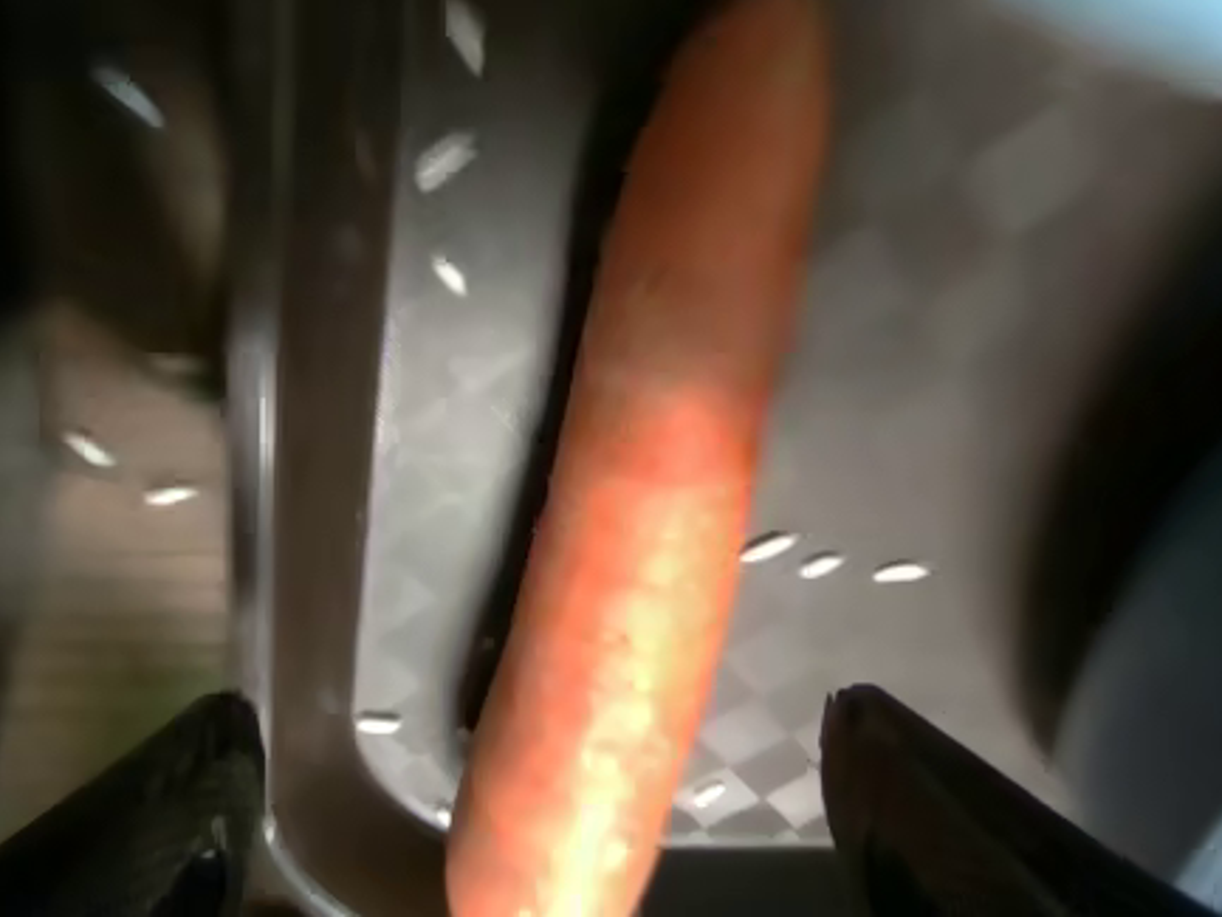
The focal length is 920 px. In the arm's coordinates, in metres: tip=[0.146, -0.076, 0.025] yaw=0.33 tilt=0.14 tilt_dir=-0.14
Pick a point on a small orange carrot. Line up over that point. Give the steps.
Small orange carrot: pixel (656, 438)
Where the gripper would land: (514, 595)
Error right in the image ~ 0.015 m
Error up in the image ~ 0.025 m
Image right, in the arm's axes = (cos(yaw), sin(yaw)) = (cos(0.33), sin(0.33)) = (0.946, 0.324)
Image up, in the arm's axes = (-sin(yaw), cos(yaw)) = (-0.324, 0.946)
Move = error right * image right + error up * image up = 0.015 * (0.946, 0.324) + 0.025 * (-0.324, 0.946) = (0.006, 0.029) m
New position = tip + move = (0.146, -0.076) + (0.006, 0.029) = (0.152, -0.047) m
Length of the move = sqrt(0.006**2 + 0.029**2) = 0.030 m
Already lined up (within 0.02 m)? 0.030 >= 0.02, so no
